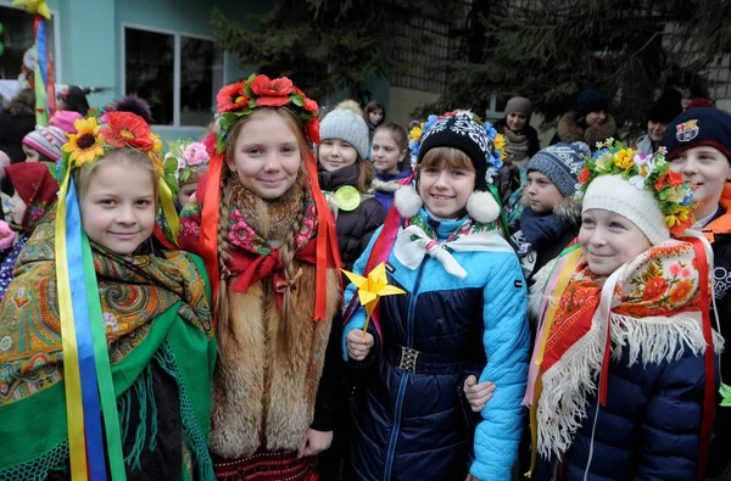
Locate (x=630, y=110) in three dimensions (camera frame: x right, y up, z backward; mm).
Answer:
(2921, 1437, -5805)

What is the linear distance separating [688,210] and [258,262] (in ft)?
5.16

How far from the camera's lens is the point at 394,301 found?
7.38ft

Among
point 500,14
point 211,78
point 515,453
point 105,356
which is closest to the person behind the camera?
point 105,356

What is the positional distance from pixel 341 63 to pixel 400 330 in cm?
704

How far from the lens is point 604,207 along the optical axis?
191 cm

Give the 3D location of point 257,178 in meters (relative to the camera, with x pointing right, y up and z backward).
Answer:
(-0.42, 0.24, -2.06)

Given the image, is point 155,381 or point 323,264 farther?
point 323,264

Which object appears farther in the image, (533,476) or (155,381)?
(533,476)

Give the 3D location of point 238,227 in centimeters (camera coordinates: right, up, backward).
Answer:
(-49, 5, -205)

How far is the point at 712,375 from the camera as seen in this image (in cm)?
176

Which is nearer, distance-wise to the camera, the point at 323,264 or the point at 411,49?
the point at 323,264

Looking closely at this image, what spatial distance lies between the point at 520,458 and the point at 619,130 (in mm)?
4690

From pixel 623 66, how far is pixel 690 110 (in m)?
3.67

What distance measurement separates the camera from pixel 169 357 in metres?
1.82

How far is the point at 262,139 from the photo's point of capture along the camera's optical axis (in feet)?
6.66

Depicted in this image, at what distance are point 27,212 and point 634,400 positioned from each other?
8.77 feet

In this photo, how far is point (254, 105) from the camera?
2047 mm

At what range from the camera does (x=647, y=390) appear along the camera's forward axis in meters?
1.79

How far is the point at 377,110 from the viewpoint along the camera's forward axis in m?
7.56

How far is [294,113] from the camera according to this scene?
2.15 metres

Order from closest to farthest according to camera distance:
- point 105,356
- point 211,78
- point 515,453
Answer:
point 105,356
point 515,453
point 211,78

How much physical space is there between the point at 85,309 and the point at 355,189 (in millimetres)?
2036
